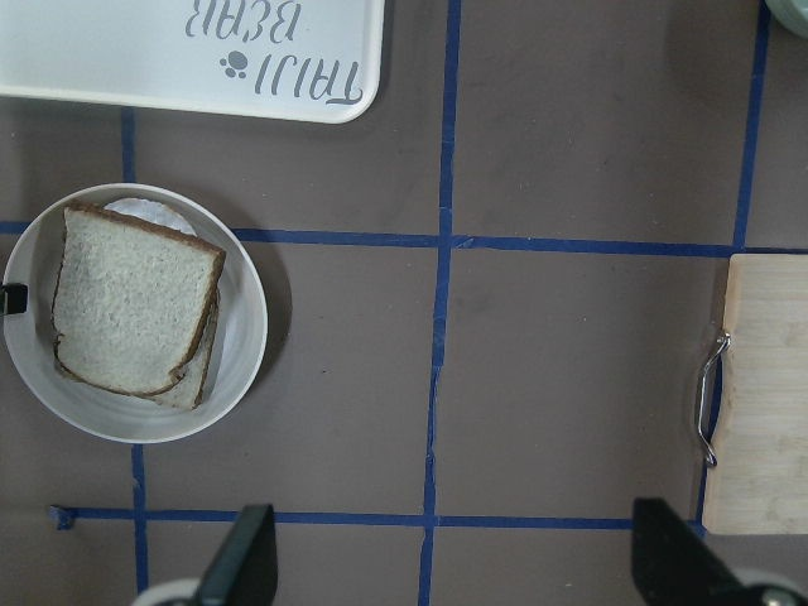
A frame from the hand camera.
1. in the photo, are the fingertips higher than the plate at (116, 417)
No.
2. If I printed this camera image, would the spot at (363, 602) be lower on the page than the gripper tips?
Yes.
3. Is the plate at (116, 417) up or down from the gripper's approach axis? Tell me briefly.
The gripper should go down.
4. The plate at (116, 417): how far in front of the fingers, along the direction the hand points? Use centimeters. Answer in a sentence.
Along the gripper's pointing direction, the plate at (116, 417) lies ahead of the fingertips by 30.3 centimeters.
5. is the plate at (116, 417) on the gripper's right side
No
